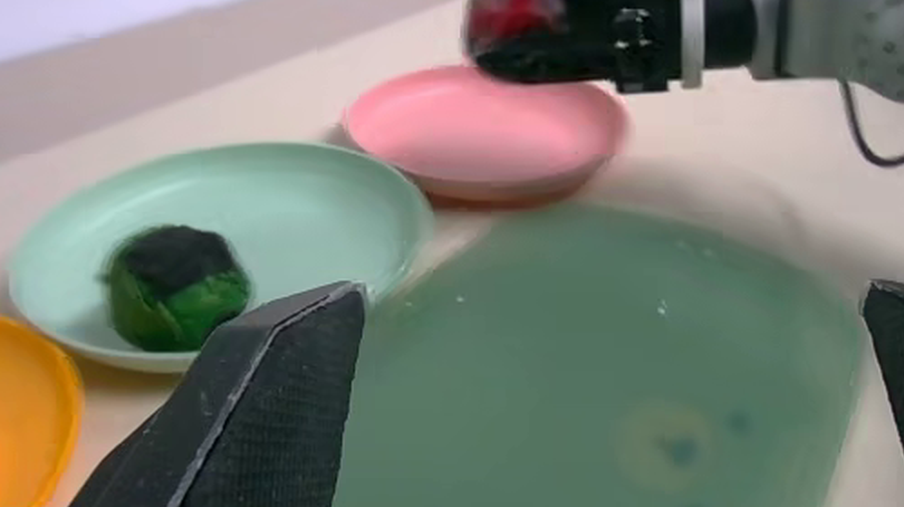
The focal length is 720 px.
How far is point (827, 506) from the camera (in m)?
0.26
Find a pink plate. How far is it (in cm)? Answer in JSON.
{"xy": [473, 136], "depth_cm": 50.4}
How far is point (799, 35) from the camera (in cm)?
35.4
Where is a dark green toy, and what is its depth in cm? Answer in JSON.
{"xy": [176, 285], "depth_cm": 28.6}
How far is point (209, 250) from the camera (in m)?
0.30
